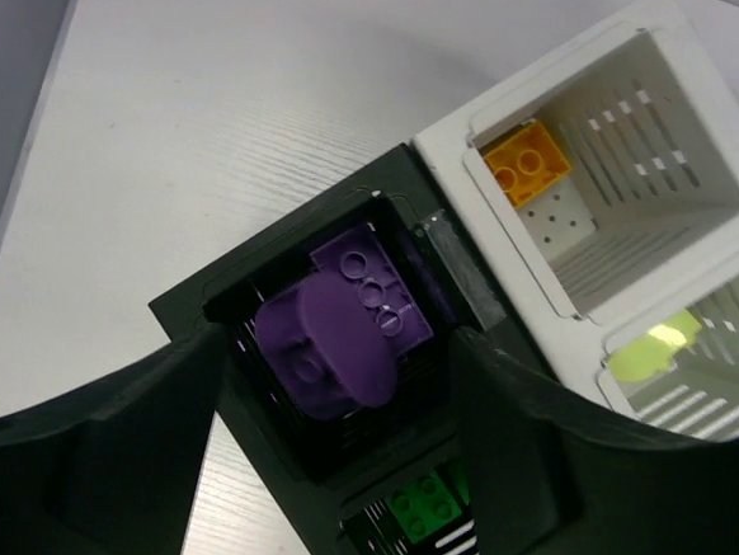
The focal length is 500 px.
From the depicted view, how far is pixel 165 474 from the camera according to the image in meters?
0.104

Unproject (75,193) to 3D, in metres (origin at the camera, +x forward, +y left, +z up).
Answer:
(0.293, 0.179, 0.051)

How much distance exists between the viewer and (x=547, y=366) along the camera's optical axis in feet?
0.584

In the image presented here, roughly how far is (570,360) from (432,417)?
0.052 metres

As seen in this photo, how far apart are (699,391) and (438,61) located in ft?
0.756

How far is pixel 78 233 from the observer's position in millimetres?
293

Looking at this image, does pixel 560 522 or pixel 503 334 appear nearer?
pixel 560 522

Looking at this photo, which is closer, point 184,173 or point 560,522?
point 560,522

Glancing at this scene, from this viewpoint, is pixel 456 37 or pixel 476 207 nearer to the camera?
pixel 476 207

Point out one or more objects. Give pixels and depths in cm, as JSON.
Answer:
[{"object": "purple bricks", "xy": [344, 329], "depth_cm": 20.4}, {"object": "white bin", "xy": [662, 81], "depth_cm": 18.2}, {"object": "black bin", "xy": [186, 316], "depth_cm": 17.0}]

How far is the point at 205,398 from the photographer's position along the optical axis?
5.17 inches

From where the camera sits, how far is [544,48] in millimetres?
303

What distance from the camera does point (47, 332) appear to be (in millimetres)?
293

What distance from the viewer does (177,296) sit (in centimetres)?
16.9

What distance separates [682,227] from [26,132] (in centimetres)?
35.2

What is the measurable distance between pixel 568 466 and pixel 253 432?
0.415 ft

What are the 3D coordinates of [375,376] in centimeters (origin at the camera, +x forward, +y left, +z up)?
(20.4, -0.2, -4.1)

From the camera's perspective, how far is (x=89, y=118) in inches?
11.52
